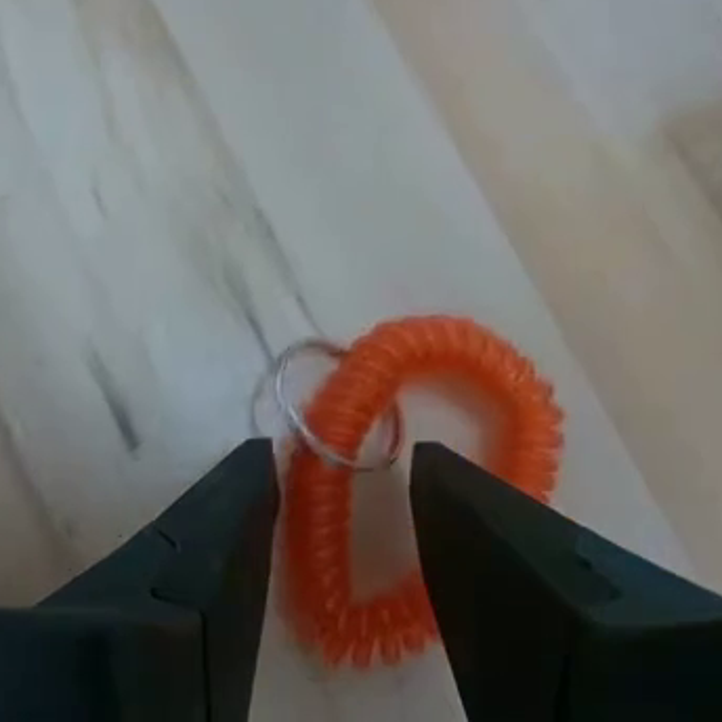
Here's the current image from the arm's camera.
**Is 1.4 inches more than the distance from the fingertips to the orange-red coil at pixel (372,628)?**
Yes.

